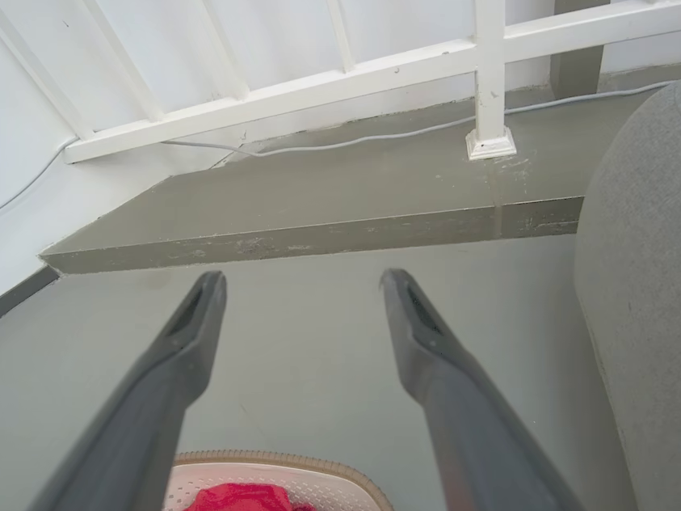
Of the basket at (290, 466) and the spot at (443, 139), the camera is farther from the spot at (443, 139).
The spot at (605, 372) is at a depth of 38 cm.
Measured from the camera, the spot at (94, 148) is 78 cm away.
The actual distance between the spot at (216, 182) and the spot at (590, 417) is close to 78 cm.
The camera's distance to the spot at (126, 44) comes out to 85 cm.
